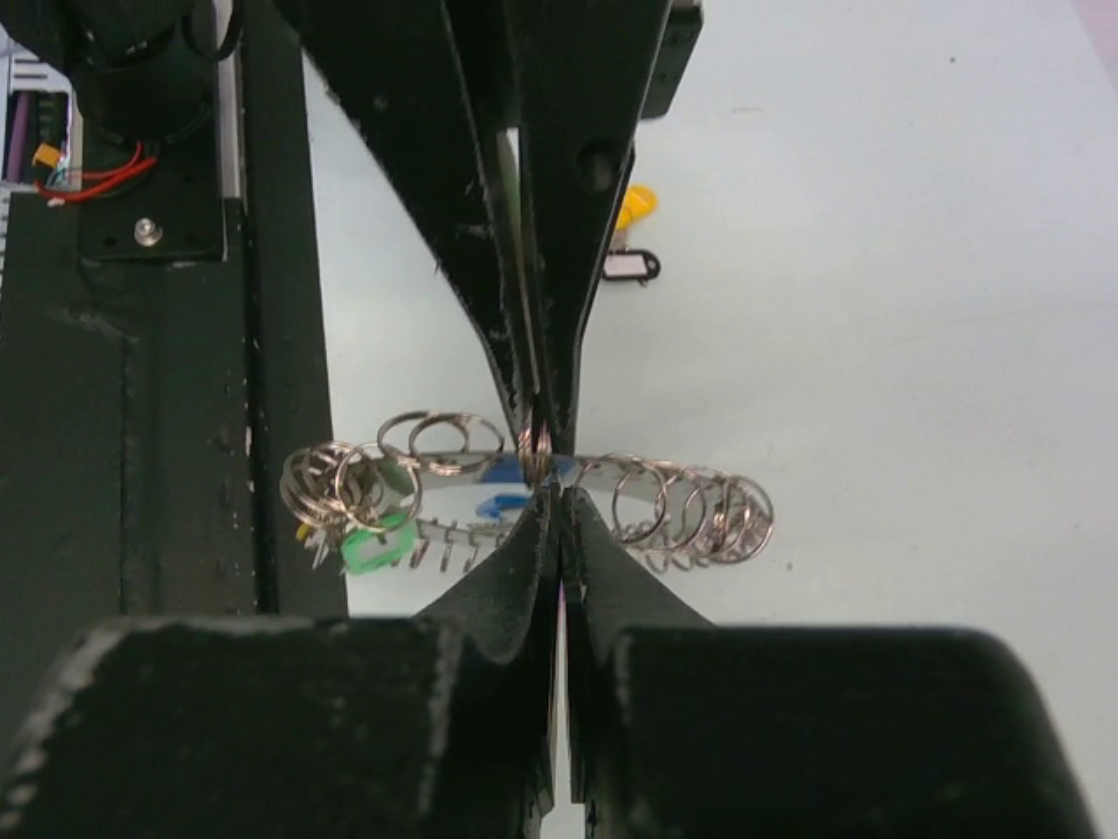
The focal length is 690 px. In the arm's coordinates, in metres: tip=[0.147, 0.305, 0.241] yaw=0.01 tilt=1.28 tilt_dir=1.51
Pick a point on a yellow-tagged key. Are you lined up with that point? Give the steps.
Yellow-tagged key: pixel (640, 203)
Where the gripper would land if lowered vertically: (476, 615)
Error right in the picture ~ 0.097 m
Error up in the picture ~ 0.267 m
Picture right, in the arm's axes = (cos(yaw), sin(yaw)) = (cos(0.01), sin(0.01)) = (1.000, 0.010)
Picture up, in the arm's axes = (-sin(yaw), cos(yaw)) = (-0.010, 1.000)
Move = error right * picture right + error up * picture up = 0.097 * (1.000, 0.010) + 0.267 * (-0.010, 1.000) = (0.094, 0.268) m
Target = tip + move = (0.147, 0.305) + (0.094, 0.268) = (0.241, 0.573) m
Distance to move = sqrt(0.094**2 + 0.268**2) = 0.284 m
Lined up (within 0.02 m)? 0.284 >= 0.02, so no
